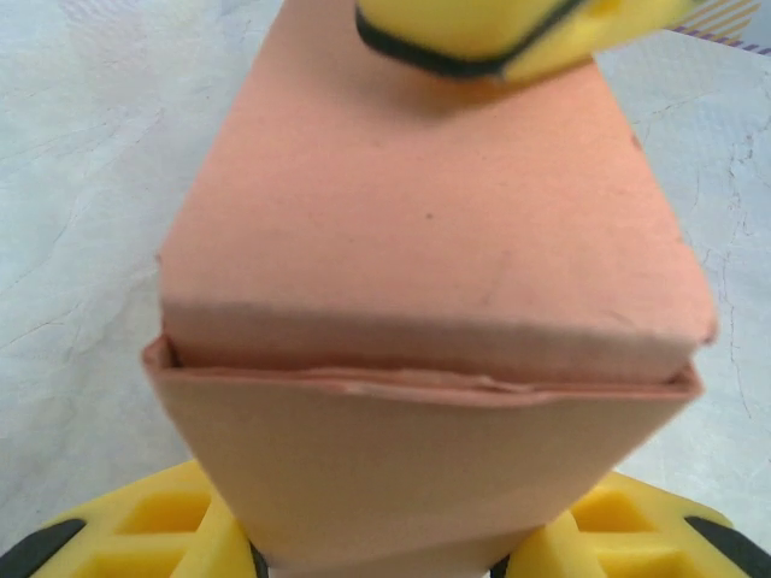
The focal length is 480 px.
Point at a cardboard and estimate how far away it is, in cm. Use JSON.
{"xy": [383, 216], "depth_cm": 4.1}
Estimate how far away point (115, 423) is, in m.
0.13
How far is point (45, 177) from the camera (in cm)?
19.5
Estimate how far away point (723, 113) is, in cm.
29.5
